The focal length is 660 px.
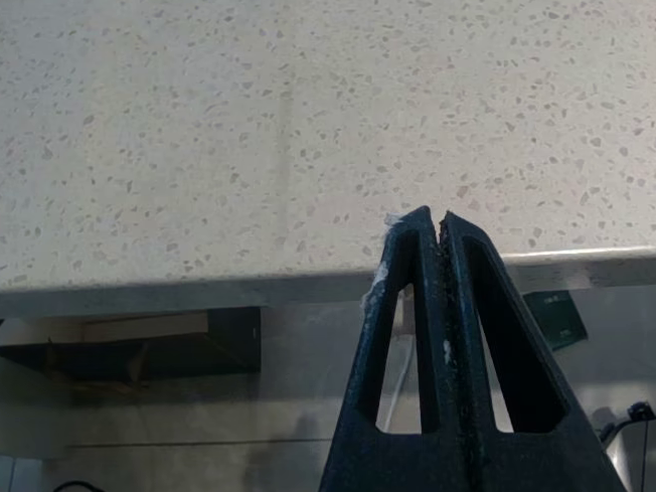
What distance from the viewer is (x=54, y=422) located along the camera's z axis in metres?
1.104

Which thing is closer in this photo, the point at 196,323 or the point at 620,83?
the point at 620,83

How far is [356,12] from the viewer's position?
285 millimetres

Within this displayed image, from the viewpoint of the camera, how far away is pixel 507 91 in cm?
25.8

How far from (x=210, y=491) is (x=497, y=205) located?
3.160ft

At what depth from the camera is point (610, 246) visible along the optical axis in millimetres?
227

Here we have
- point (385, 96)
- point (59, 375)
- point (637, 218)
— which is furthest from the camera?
point (59, 375)

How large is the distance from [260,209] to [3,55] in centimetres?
15.2

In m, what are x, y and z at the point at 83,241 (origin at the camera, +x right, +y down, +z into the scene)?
(-0.097, -0.002, 0.268)

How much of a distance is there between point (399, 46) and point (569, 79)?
72mm

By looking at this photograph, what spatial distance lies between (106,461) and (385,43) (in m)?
1.033

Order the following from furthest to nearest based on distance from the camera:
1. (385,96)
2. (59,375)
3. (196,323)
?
1. (59,375)
2. (196,323)
3. (385,96)

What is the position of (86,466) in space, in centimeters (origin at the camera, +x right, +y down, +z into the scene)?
(-40.6, 37.3, 111.9)

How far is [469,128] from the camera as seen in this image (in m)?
0.255

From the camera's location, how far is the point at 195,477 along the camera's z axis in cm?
108.3

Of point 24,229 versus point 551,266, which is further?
point 24,229

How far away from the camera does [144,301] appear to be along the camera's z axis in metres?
0.274

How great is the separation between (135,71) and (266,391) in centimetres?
88.6

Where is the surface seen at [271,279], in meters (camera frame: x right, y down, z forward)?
(-0.021, 0.013, 0.251)

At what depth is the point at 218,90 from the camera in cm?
28.3

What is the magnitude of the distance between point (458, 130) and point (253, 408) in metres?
0.930

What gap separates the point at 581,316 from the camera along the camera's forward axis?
106.4 cm

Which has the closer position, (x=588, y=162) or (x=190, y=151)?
(x=588, y=162)
